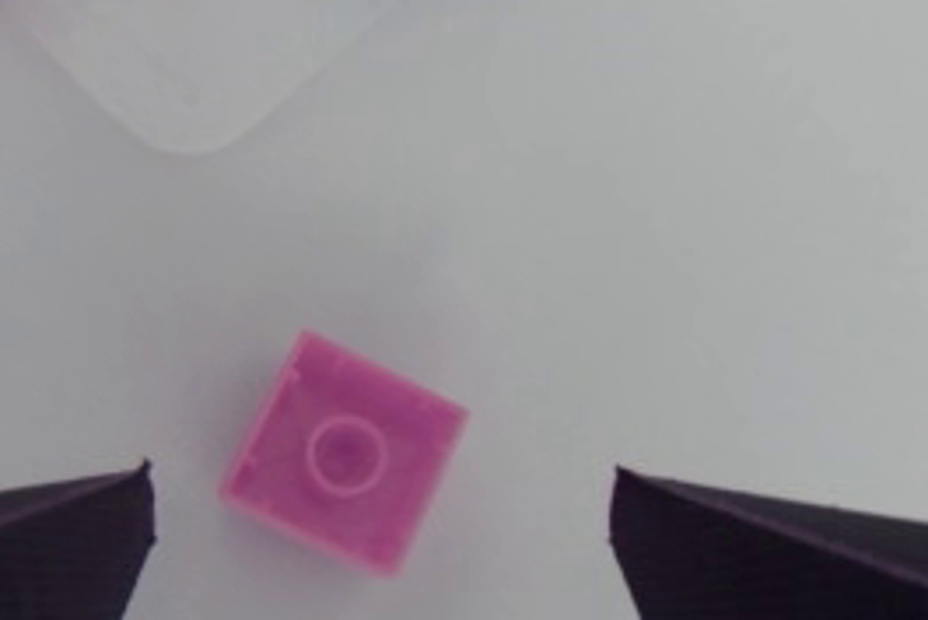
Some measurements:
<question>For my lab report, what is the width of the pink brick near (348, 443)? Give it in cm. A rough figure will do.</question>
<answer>3 cm.</answer>
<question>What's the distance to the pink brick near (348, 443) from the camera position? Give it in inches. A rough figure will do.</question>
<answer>5 in.</answer>
